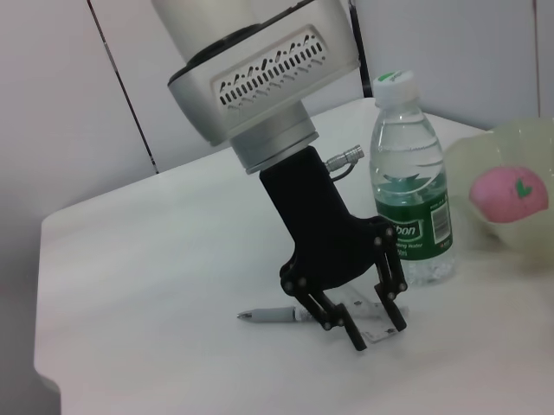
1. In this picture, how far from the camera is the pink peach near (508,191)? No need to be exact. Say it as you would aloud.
forty-six centimetres
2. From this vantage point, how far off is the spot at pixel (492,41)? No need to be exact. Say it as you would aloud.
sixty-five centimetres
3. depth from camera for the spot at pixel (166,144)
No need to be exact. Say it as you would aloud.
ninety-one centimetres
